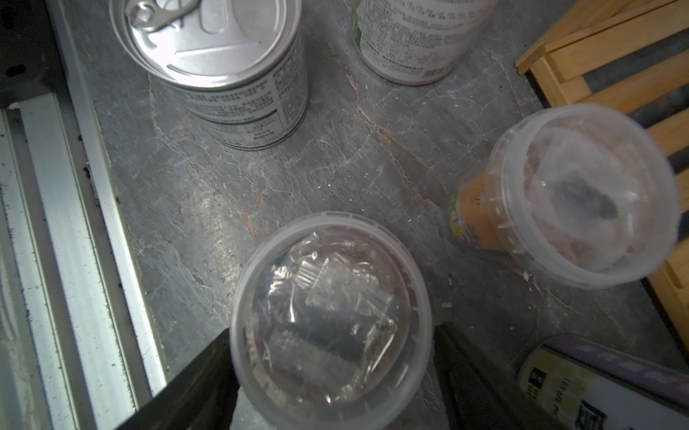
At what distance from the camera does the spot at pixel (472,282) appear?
15.0 centimeters
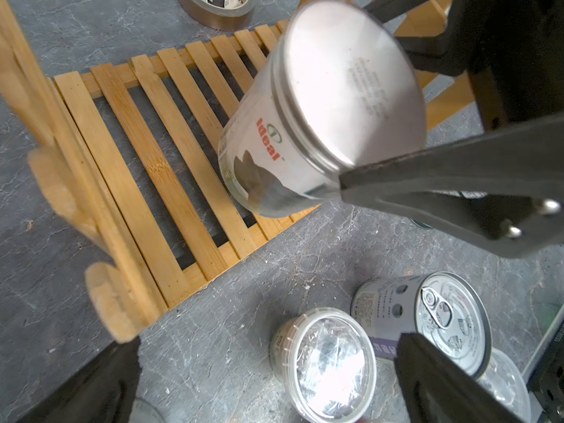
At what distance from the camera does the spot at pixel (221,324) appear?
23.0 centimeters
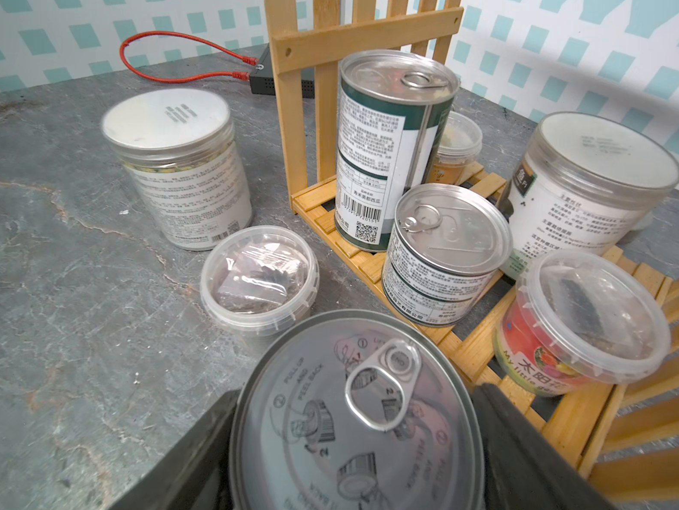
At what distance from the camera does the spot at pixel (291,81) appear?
21.6 centimeters
